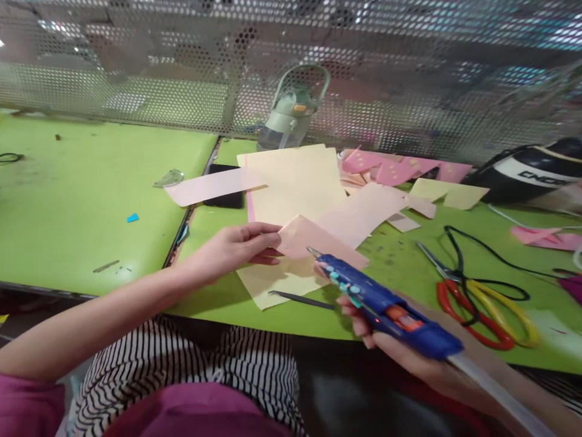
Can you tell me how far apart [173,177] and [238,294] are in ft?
1.050

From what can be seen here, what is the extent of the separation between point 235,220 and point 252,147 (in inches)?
13.00

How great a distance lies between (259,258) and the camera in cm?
25.1

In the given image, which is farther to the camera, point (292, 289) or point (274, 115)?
point (274, 115)

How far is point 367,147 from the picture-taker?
0.689 m

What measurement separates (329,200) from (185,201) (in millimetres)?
295

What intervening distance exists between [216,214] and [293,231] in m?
0.154

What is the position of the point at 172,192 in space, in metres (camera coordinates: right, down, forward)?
(-0.219, -0.066, 0.318)

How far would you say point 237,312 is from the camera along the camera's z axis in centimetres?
23.9

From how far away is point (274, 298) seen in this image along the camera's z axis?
27.0 centimetres

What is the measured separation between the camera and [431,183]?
573 millimetres

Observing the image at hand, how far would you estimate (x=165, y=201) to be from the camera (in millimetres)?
298

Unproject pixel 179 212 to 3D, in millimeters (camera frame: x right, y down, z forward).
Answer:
(-191, -14, 299)

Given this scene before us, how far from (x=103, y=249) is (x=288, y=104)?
508 mm

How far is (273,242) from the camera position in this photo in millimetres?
242

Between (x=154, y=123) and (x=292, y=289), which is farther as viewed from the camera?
(x=154, y=123)

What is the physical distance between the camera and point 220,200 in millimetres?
351

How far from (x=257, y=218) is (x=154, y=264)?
0.202 meters

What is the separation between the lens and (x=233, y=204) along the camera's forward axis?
35.9 centimetres

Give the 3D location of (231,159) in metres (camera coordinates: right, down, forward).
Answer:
(-0.143, -0.195, 0.464)
